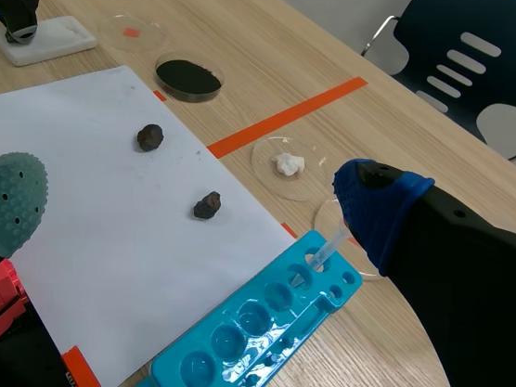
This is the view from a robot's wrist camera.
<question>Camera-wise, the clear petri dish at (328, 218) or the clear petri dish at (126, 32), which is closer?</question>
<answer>the clear petri dish at (328, 218)</answer>
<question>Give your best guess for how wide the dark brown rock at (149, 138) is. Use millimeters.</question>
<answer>around 28 millimeters</answer>
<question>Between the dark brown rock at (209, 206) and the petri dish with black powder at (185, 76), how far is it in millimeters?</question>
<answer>around 204 millimeters</answer>
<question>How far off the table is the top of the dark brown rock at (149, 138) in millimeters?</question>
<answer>around 22 millimeters</answer>
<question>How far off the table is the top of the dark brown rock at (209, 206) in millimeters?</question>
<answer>around 22 millimeters</answer>
